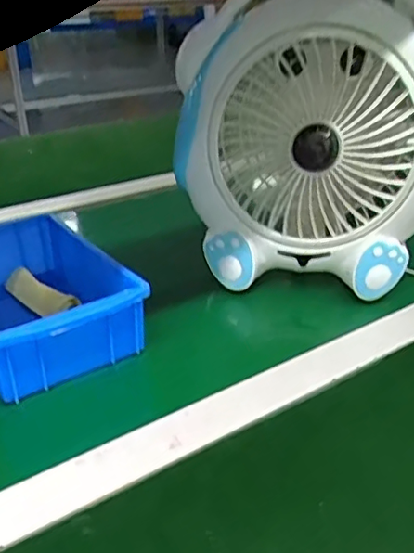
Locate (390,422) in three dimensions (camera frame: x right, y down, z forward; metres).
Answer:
(0.142, 0.113, 0.453)

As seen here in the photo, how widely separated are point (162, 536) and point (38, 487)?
0.088 metres

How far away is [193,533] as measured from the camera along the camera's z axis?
1.142 ft

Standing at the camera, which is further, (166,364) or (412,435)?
(166,364)

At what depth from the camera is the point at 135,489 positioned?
0.378 m

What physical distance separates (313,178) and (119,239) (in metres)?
0.298

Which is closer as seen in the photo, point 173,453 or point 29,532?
point 29,532

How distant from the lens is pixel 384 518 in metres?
0.358

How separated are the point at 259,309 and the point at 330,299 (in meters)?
0.076

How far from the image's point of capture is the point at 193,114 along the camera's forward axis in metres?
0.569

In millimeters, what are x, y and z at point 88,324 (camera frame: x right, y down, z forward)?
(-89, 36, 455)

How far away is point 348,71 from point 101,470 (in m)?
0.382

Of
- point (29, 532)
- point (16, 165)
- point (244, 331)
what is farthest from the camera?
point (16, 165)

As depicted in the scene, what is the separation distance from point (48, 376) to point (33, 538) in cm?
13.7

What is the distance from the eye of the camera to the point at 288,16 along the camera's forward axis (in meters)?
0.513

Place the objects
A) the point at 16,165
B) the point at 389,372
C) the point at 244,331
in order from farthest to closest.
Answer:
the point at 16,165 → the point at 244,331 → the point at 389,372

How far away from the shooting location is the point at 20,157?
3.314ft

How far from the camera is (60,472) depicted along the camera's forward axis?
0.385 metres

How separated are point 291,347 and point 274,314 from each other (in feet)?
0.132

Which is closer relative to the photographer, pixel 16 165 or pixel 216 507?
pixel 216 507

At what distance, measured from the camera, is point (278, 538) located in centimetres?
34.5

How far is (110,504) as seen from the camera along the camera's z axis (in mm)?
368

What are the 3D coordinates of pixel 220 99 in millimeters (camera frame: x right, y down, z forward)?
(12, -157, 549)
